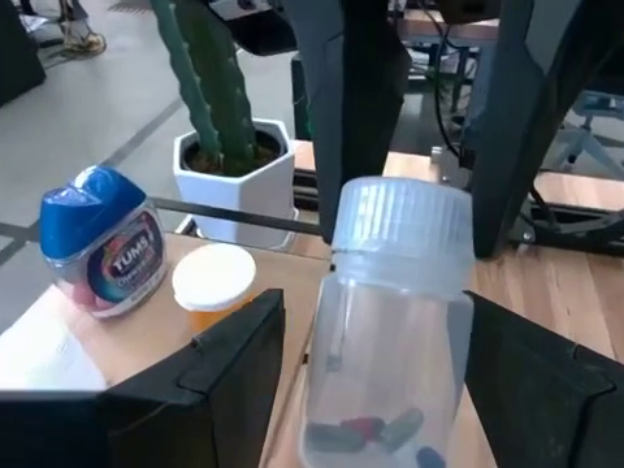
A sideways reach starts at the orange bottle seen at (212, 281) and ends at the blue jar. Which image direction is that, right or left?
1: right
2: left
2
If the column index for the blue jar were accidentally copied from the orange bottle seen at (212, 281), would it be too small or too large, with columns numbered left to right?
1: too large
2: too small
1
